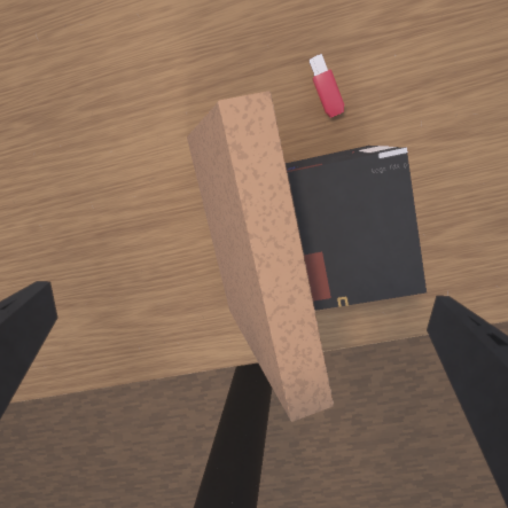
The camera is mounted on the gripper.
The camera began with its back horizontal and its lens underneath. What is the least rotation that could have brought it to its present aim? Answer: 17 degrees
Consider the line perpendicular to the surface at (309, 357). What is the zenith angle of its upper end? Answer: 21 degrees
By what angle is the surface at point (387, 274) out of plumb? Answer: 90 degrees
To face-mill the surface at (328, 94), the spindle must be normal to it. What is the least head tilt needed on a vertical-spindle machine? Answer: 2 degrees
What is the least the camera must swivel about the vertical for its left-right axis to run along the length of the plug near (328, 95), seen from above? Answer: 66 degrees
